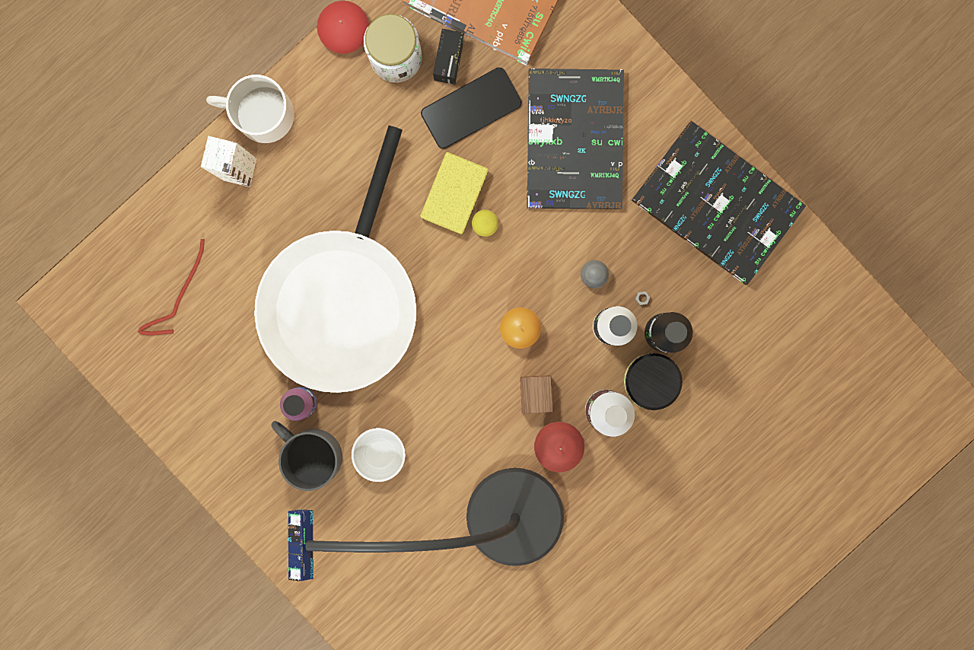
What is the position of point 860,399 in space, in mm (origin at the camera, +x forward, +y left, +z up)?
(2492, -564, -112)

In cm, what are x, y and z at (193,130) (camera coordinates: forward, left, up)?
(313.8, 55.8, 37.0)

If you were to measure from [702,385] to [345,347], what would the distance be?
0.542 metres

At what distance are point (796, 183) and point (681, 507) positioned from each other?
0.897 m

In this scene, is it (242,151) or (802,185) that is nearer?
(242,151)

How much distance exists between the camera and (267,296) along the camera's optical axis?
2464 mm

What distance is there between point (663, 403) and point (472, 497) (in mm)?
318

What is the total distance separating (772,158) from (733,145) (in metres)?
0.670

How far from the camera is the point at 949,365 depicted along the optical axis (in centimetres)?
249.2

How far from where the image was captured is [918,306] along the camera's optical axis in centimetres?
313.8

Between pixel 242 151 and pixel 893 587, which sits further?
pixel 893 587

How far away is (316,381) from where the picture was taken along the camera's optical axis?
246.0cm

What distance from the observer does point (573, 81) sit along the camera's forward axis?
2.475m

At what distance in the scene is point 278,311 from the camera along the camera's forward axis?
248.7cm

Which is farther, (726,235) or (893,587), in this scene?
(893,587)

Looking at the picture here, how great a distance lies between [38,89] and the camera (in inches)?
123.53

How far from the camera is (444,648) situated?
248.8cm
